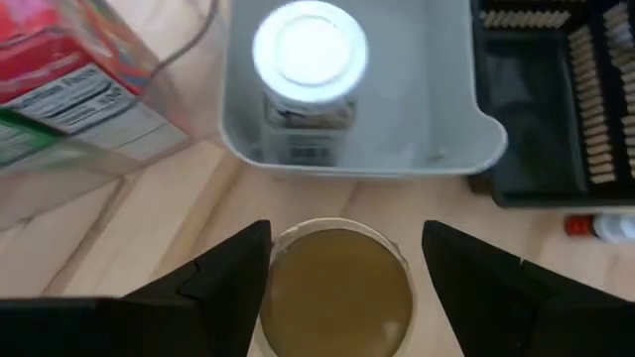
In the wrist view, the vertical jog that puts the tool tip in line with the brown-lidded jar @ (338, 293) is two centimetres down.
